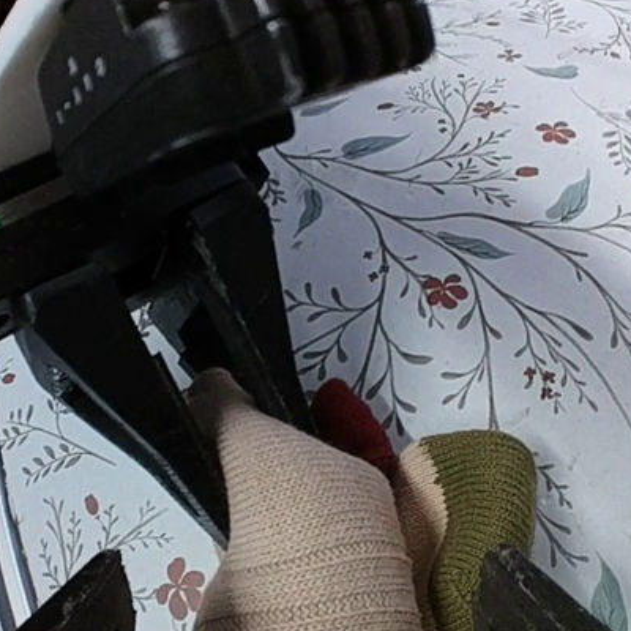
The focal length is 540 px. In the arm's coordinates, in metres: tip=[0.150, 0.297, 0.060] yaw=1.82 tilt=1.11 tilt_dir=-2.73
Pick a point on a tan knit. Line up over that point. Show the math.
Tan knit: pixel (311, 601)
Going straight down, the gripper lands at: (304, 577)
Offset right in the picture: about 0.002 m
Offset up in the picture: about -0.006 m
Picture right, in the arm's axes = (cos(yaw), sin(yaw)) = (cos(1.82), sin(1.82)) = (-0.247, 0.969)
Picture up, in the arm's axes = (-sin(yaw), cos(yaw)) = (-0.969, -0.247)
Move = offset right * picture right + offset up * picture up = 0.002 * (-0.247, 0.969) + (-0.006) * (-0.969, -0.247) = (0.005, 0.003) m
Goal = tip + move = (0.150, 0.297) + (0.005, 0.003) = (0.155, 0.300) m
Distance to move = sqrt(0.005^2 + 0.003^2) = 0.006 m
Lined up to begin with (within 0.02 m)? 0.006 < 0.02, so yes
